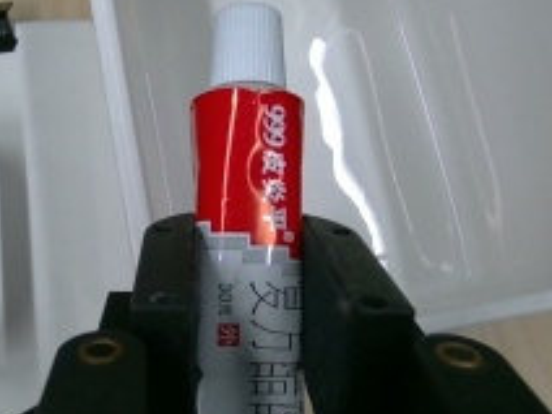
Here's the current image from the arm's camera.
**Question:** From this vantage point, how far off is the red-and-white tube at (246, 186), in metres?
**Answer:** about 0.100 m

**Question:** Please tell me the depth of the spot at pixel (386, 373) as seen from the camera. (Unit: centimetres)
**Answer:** about 7.7 cm

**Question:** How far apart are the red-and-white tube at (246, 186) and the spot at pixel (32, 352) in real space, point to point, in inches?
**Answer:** about 7.3 in

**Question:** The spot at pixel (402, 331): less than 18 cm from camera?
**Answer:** yes

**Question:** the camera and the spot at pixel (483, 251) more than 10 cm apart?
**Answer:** yes

